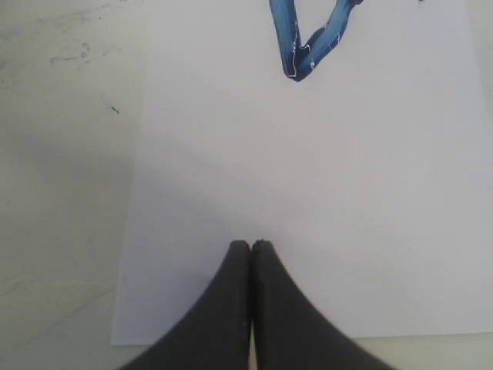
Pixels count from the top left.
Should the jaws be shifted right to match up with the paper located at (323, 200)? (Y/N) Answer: Y
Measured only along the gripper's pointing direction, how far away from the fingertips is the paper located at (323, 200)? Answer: around 3.9 cm
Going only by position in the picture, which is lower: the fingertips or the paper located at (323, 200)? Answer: the fingertips
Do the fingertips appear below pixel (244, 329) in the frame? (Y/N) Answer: N
